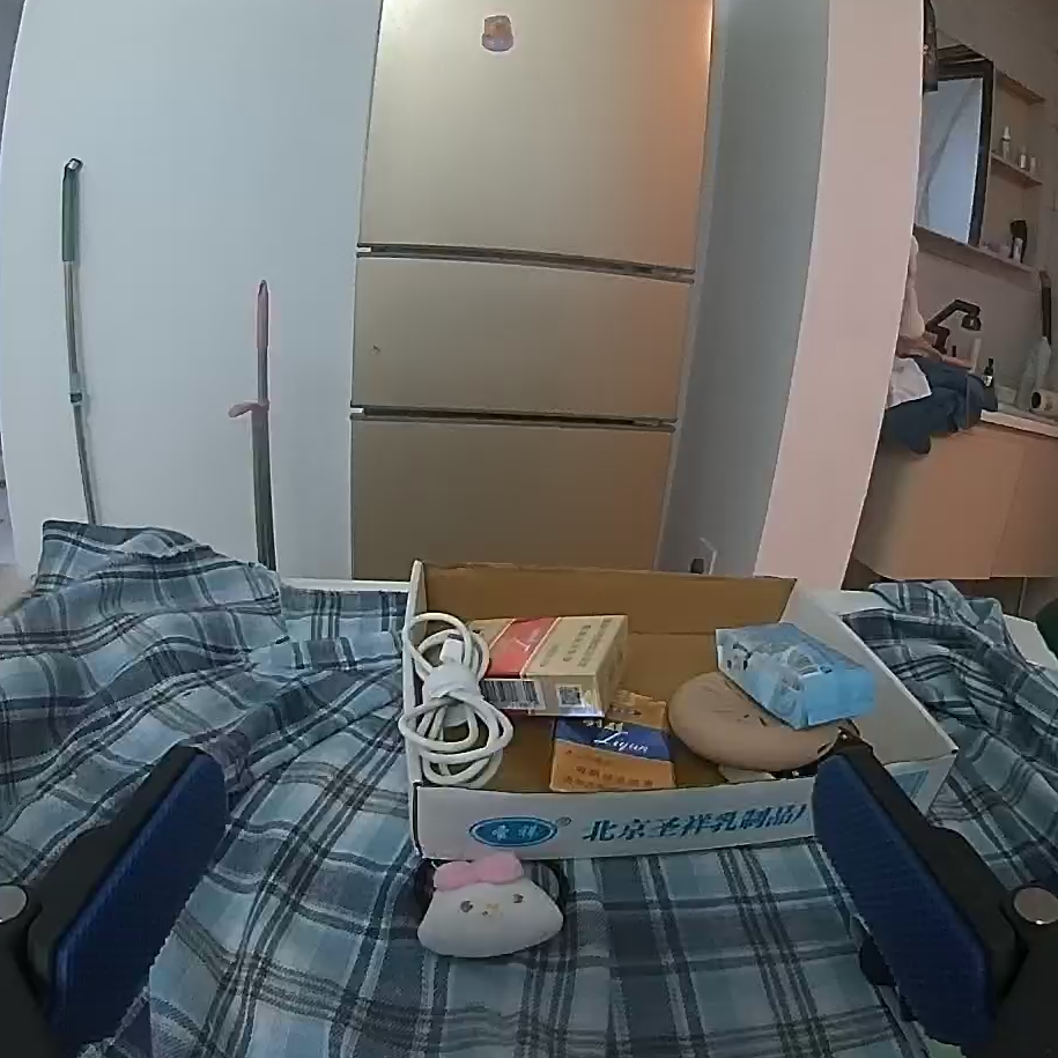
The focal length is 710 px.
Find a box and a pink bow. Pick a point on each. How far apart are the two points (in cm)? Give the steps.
Box: pixel (550, 665), depth ≈ 30.7 cm
Pink bow: pixel (498, 868), depth ≈ 22.1 cm
Offset in the image plane ≈ 6.0 cm
Depth offset = 30.7 - 22.1 = 8.6 cm
Total distance = sqrt(offset in the image plane^2 + depth offset^2) = sqrt(6.0^2 + 8.6^2) = 10.5 cm
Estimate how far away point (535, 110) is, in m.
0.911
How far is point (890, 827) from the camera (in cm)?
8.1
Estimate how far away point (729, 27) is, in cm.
132.0
